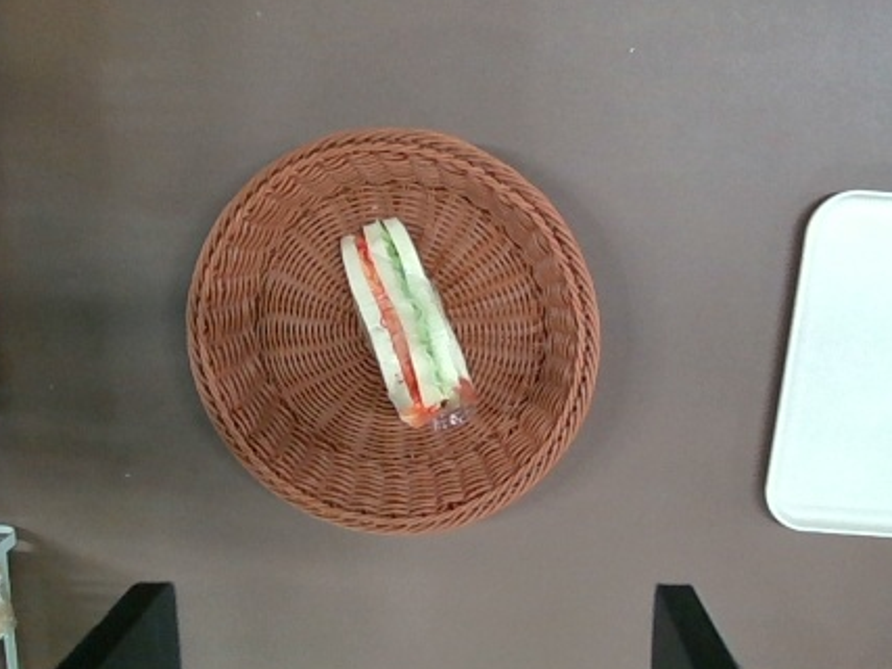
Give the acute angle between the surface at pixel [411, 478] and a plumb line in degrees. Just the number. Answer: 49
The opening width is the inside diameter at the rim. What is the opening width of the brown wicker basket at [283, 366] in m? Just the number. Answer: 0.274
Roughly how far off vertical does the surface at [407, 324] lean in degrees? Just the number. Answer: 47
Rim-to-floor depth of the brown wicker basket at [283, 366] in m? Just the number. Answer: 0.043
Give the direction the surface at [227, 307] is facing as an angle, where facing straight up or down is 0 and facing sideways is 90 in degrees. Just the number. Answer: 55
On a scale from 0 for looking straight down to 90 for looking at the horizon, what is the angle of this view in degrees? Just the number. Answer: 14
